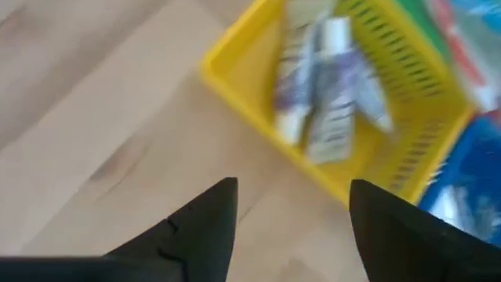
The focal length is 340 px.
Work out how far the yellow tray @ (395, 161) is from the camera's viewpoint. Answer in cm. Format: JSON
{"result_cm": 24.1}
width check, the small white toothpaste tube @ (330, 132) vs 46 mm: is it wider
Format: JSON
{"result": false}
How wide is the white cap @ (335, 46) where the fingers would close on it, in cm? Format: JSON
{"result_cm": 1.9}
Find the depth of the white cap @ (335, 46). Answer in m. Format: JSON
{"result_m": 0.217}
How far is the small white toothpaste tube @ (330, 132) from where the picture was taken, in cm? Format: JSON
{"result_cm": 23.3}
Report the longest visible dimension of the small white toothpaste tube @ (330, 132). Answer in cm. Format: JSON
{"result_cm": 9.8}
